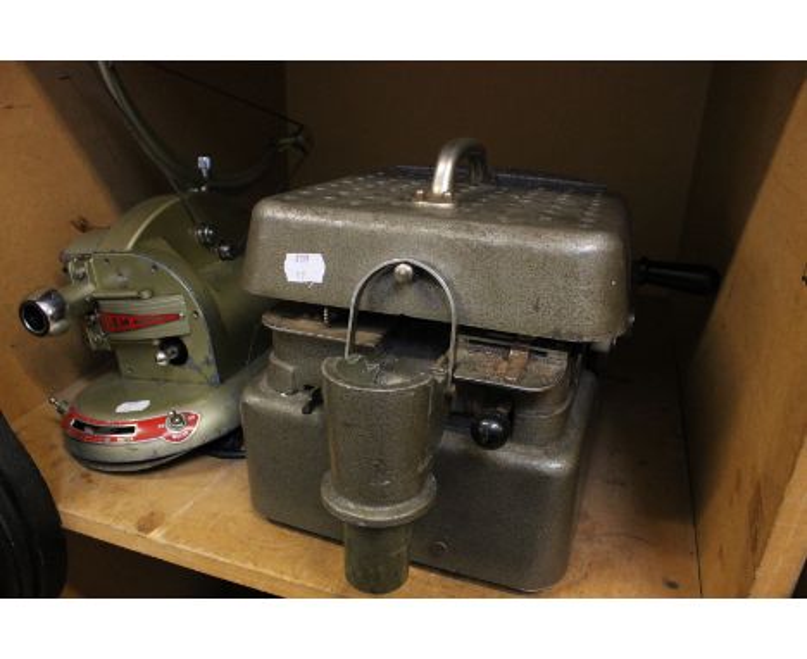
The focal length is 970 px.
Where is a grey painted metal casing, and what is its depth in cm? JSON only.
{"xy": [494, 292], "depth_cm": 70.4}
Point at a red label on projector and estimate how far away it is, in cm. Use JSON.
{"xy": [130, 428], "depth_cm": 90.2}
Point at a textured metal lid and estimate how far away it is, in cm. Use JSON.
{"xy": [462, 240], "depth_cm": 70.5}
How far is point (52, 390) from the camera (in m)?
1.02
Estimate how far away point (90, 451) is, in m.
0.90
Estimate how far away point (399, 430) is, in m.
0.62
